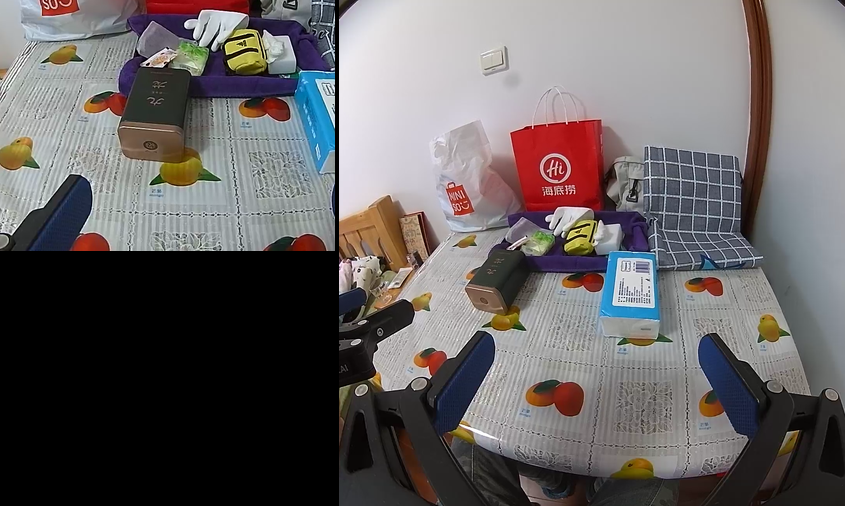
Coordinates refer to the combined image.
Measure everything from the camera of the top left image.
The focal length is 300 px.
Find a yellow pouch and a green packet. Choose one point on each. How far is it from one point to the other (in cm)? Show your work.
Yellow pouch: pixel (243, 58), depth ~ 50.3 cm
Green packet: pixel (190, 60), depth ~ 49.7 cm
Offset in the image plane ~ 8.9 cm
Depth offset = 50.3 - 49.7 = 0.6 cm
Total distance = sqrt(offset in the image plane**2 + depth offset**2) = sqrt(8.9**2 + 0.6**2) = 8.9 cm
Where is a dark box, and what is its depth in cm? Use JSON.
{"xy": [156, 114], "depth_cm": 36.0}
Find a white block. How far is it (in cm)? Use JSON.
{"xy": [282, 58], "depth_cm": 50.8}
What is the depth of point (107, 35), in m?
0.599
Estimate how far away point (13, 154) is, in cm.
35.9
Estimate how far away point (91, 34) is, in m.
0.566
